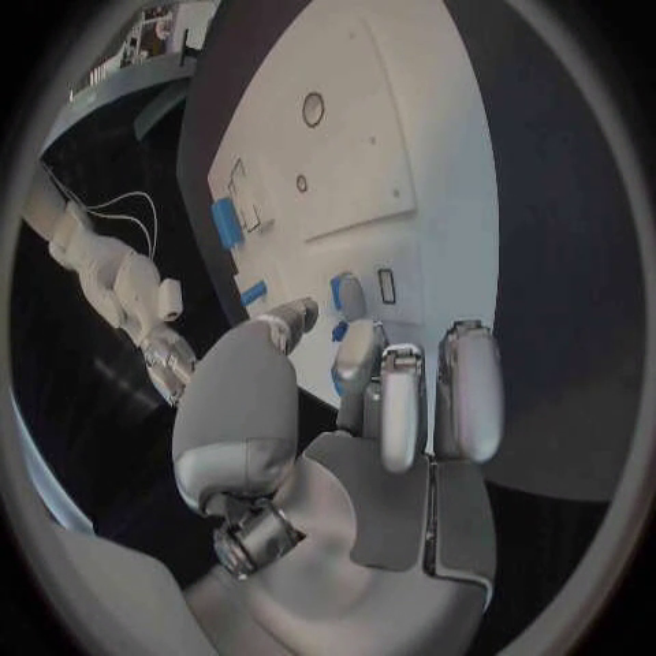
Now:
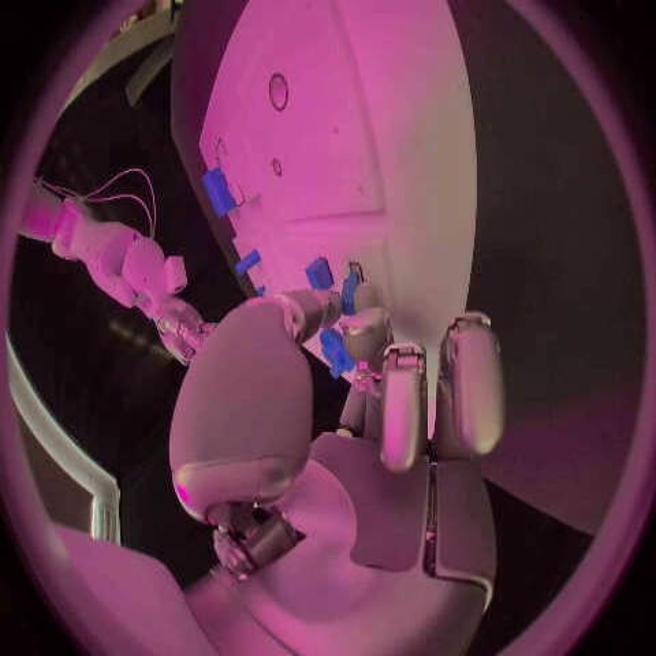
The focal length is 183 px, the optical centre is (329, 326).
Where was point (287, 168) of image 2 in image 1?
[314, 183]
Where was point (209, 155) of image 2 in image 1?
[218, 186]
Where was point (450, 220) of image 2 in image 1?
[474, 213]
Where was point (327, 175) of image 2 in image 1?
[359, 184]
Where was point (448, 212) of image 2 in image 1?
[472, 206]
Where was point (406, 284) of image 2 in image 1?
[436, 284]
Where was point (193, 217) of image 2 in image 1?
[191, 256]
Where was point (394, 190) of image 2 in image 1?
[424, 194]
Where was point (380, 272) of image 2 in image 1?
[411, 275]
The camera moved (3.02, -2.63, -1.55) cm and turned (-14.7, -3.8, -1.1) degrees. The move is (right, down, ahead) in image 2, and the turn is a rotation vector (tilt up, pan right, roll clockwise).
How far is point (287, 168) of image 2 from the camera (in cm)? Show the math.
In image 1: (314, 183)
Lens distortion: too large to triangulate
Depth ≈ 11.9 cm
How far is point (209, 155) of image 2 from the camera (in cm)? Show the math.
In image 1: (218, 186)
Lens distortion: too large to triangulate
Depth ≈ 20.7 cm
